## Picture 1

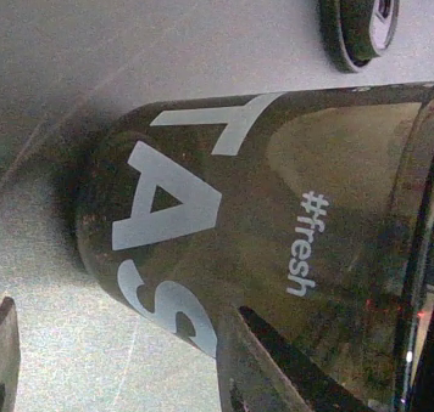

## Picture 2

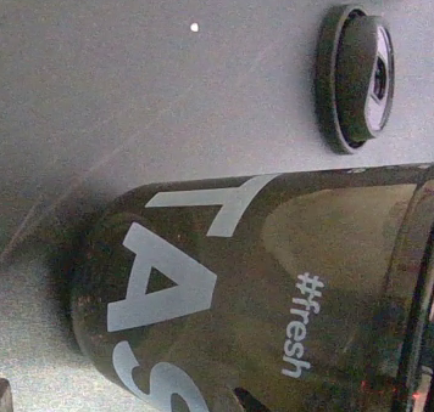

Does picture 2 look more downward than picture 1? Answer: no
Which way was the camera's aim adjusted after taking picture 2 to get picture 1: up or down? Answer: down
